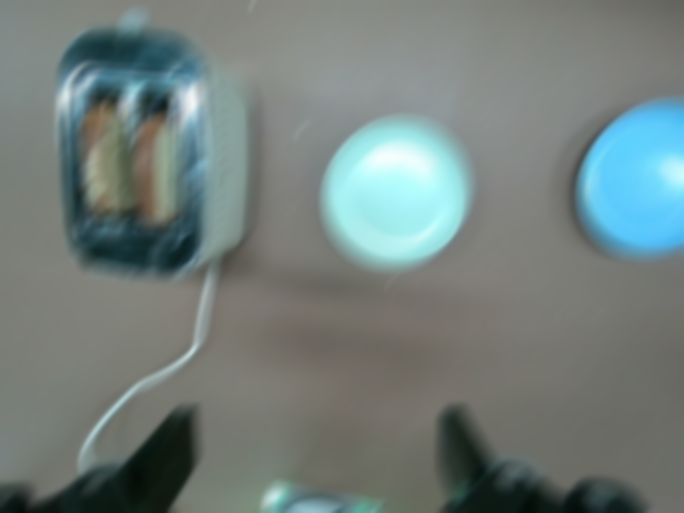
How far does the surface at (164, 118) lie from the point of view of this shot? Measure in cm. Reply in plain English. Approximately 39.5 cm.
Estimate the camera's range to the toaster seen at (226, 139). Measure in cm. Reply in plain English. 47.4 cm or so.
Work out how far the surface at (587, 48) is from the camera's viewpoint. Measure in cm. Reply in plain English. The surface at (587, 48) sits about 54.5 cm away.
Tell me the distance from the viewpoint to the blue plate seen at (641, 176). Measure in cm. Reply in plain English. The blue plate seen at (641, 176) sits about 56.4 cm away.
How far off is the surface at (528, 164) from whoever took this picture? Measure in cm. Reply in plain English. 57.7 cm or so.
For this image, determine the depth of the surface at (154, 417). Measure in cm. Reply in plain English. I'd say 68.7 cm.
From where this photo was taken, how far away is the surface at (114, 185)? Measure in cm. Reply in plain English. Its depth is about 40.6 cm.
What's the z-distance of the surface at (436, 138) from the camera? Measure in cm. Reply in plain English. It's roughly 55.8 cm from the lens.
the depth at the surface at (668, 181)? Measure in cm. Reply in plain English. About 56.2 cm from the camera.
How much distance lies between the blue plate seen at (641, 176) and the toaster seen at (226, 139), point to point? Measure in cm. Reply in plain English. Looks like 55.2 cm.
